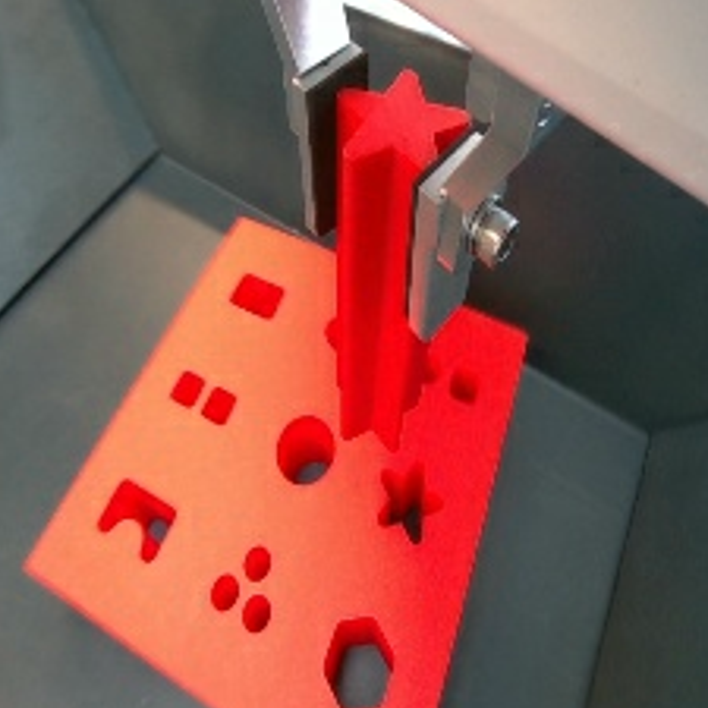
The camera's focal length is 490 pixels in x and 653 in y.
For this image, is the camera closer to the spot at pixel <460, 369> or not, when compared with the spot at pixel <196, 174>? Yes.
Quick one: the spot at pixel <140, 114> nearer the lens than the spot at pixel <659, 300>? No.
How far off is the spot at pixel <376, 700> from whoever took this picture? Approximately 28.2 cm.
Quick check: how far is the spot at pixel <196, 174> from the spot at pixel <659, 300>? Approximately 41.2 cm.
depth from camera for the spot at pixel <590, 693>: Approximately 28.0 cm.
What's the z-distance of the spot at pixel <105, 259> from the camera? Approximately 44.6 cm.
